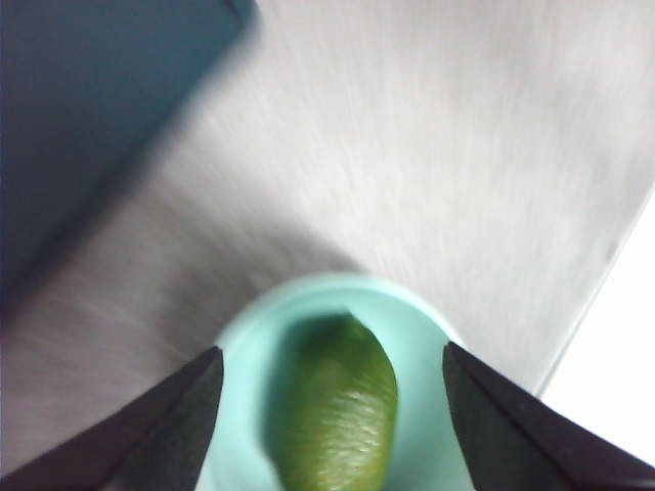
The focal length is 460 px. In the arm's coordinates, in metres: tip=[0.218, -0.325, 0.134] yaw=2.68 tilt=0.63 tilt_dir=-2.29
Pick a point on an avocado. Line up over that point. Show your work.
Avocado: at (338, 418)
Where the gripper would land: (303, 359)
Error right in the image ≈ 0.012 m
Error up in the image ≈ -0.023 m
Image right, in the arm's axes = (cos(yaw), sin(yaw)) = (cos(2.68), sin(2.68)) = (-0.895, 0.445)
Image up, in the arm's axes = (-sin(yaw), cos(yaw)) = (-0.445, -0.895)
Move = error right · image right + error up · image up = 0.012 · (-0.895, 0.445) + (-0.023) · (-0.445, -0.895) = (-0.001, 0.026) m
New position = tip + move = (0.218, -0.325) + (-0.001, 0.026) = (0.217, -0.299) m
Length of the move = √((-0.001)² + 0.026²) = 0.026 m
Lined up before moving (within 0.02 m)? 0.026 ≥ 0.02, so no
